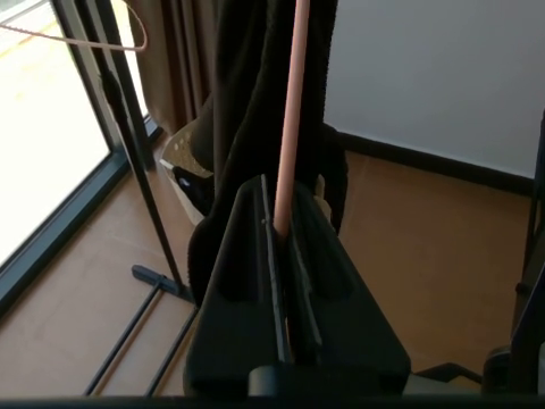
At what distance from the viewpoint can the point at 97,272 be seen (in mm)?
1267

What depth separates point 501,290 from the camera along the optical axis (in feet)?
4.16

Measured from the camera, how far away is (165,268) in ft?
4.20

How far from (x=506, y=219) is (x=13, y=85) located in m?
1.82

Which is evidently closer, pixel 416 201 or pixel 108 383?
pixel 108 383

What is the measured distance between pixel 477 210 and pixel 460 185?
12.7 cm

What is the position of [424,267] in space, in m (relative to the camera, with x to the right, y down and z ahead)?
(0.521, 0.218, 1.312)

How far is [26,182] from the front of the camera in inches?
51.55

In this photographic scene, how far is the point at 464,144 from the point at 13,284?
1.68 metres

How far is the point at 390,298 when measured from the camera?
4.060ft

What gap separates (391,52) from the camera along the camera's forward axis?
1.26m

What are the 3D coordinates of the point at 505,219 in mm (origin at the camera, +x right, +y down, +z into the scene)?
(870, 58, 1434)

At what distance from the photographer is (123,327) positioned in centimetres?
114.1

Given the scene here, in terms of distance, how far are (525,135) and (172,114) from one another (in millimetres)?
1302

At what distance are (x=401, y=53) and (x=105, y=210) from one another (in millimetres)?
1236

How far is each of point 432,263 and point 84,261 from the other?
1237mm

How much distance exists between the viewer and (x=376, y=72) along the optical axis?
1.33 meters

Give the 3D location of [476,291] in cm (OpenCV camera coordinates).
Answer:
(67.3, 28.8, 126.3)

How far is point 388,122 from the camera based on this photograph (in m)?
1.46
